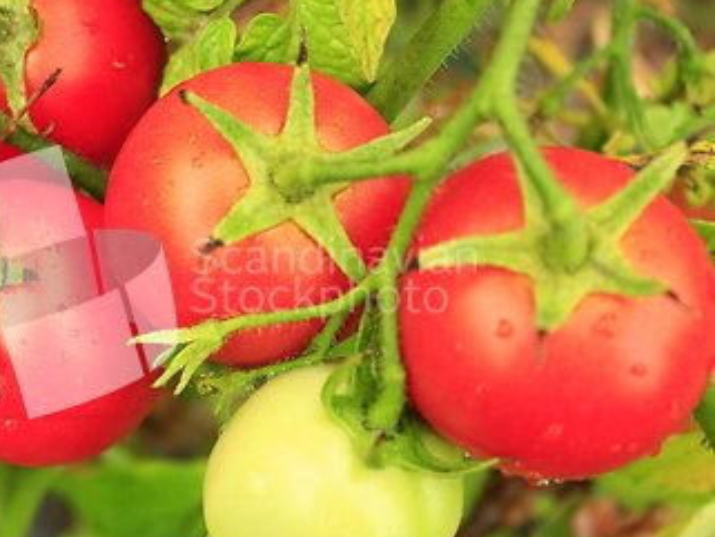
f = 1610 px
### Ignore everything else; how wide is the ripe red tomato at pixel <212, 179>?
About 5.8 cm.

### What is the true length of the green calyx at pixel <549, 248>, not its size in pixels?
It comes to about 4.9 cm.

### Quick one: depth of the unripe green tomato at pixel <319, 504>?
It's roughly 30.9 cm from the lens.

